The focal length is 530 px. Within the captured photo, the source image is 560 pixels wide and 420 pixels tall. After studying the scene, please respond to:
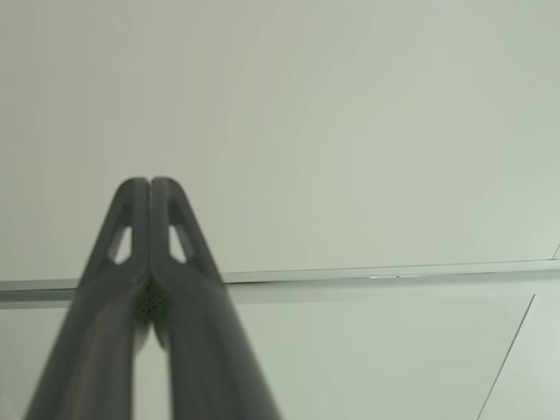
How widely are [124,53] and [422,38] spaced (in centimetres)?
39.3

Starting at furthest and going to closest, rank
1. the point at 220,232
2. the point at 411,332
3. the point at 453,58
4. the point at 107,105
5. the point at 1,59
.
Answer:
the point at 411,332
the point at 220,232
the point at 453,58
the point at 107,105
the point at 1,59

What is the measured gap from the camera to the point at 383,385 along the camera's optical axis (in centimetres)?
117.6

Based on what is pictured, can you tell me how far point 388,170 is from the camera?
0.861 m

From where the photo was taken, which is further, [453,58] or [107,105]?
[453,58]

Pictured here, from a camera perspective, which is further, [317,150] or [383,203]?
[383,203]

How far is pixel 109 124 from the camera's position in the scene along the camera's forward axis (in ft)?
2.331

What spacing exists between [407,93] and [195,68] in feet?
0.985

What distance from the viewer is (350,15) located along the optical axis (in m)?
0.687

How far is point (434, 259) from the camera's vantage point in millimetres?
1007

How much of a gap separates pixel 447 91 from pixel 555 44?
0.147m

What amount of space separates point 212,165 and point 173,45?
200mm

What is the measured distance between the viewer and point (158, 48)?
0.657 meters

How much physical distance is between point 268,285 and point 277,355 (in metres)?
0.178

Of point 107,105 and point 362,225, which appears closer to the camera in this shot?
point 107,105

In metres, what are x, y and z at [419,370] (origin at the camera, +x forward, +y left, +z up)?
(1.164, -0.268, -0.316)

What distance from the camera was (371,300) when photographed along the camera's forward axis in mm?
1012

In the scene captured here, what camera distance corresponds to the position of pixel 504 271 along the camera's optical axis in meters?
1.044

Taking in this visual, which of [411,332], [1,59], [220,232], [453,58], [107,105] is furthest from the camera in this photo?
[411,332]

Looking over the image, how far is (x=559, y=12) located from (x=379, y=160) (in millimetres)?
297

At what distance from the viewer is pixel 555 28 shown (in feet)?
2.491

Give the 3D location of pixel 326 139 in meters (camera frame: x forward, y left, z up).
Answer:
(0.803, -0.066, 0.105)

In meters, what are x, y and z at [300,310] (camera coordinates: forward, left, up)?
(1.001, -0.033, -0.178)
